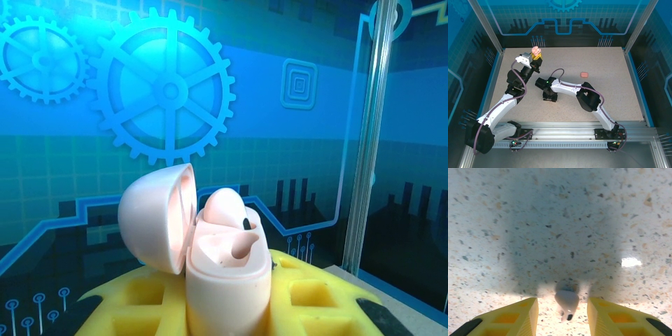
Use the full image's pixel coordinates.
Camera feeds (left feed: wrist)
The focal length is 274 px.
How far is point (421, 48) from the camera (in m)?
0.692
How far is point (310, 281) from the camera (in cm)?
7.6
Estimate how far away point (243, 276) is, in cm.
6.3
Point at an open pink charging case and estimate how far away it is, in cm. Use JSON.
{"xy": [227, 287], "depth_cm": 6.2}
